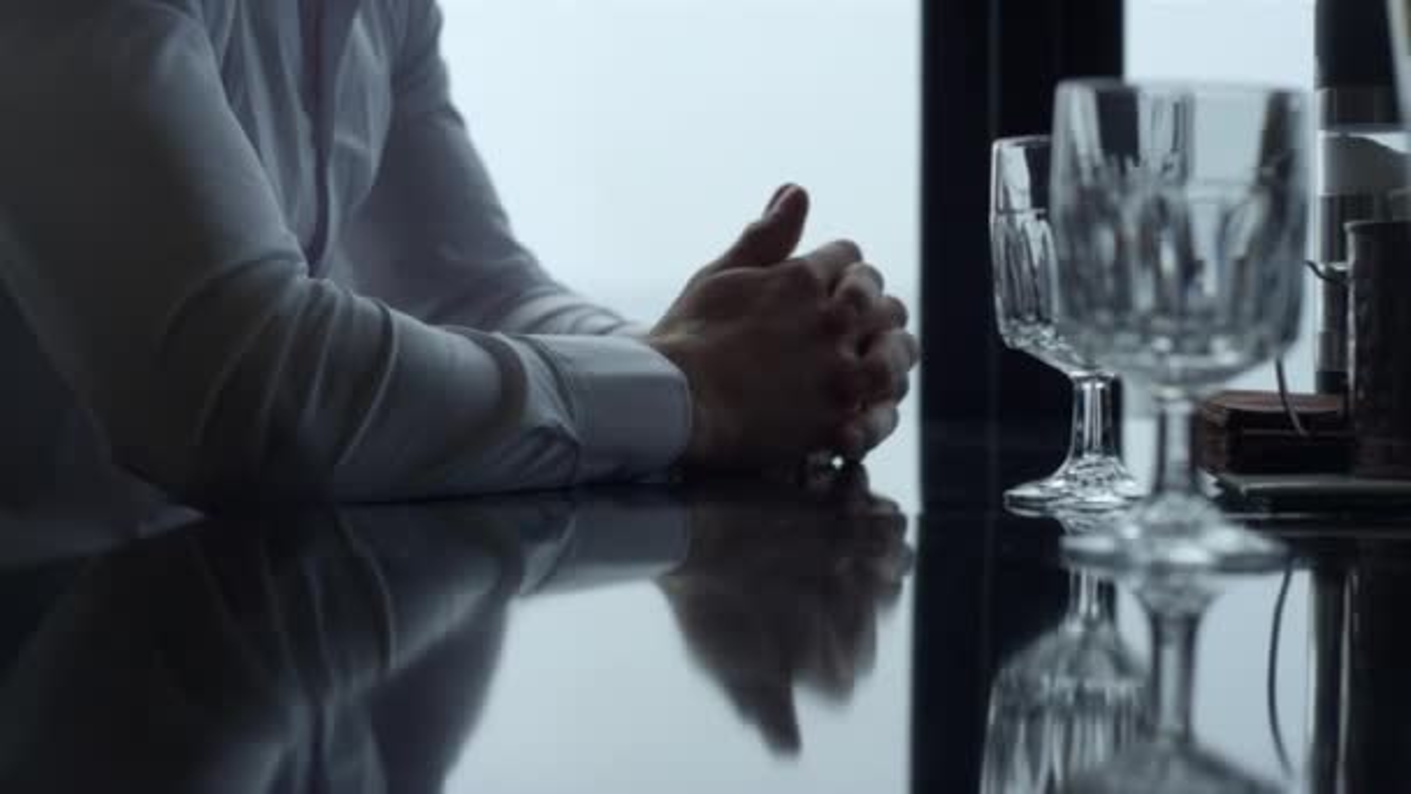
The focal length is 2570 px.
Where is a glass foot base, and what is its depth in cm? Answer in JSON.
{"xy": [1177, 539], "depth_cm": 83.8}
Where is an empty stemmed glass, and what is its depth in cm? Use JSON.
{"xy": [1177, 270], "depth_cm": 85.2}
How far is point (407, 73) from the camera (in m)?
1.738
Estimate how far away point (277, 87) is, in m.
1.431
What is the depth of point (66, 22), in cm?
122.5
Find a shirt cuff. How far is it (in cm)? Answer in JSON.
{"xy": [620, 402], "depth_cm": 131.1}
